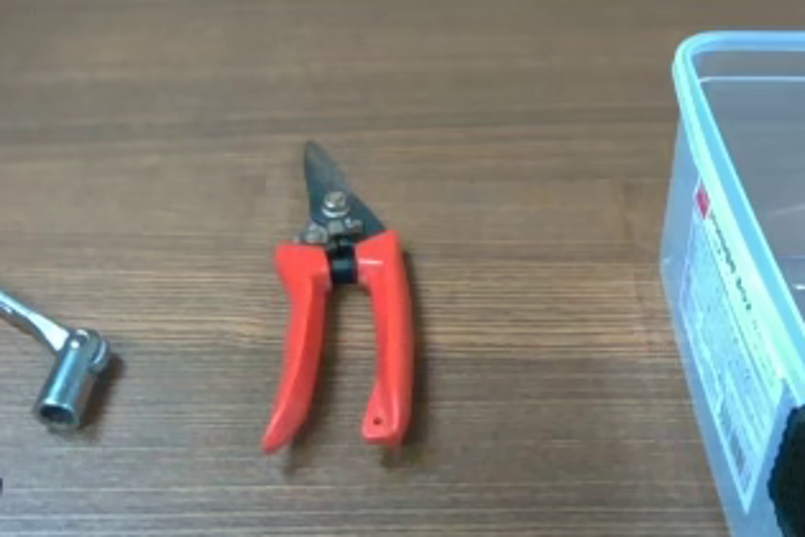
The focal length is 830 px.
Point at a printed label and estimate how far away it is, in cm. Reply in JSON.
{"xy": [737, 364], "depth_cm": 21.3}
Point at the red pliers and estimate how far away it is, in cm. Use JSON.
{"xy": [346, 251], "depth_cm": 33.8}
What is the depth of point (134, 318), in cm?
32.5
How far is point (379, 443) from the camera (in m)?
0.269
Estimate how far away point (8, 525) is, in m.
0.257
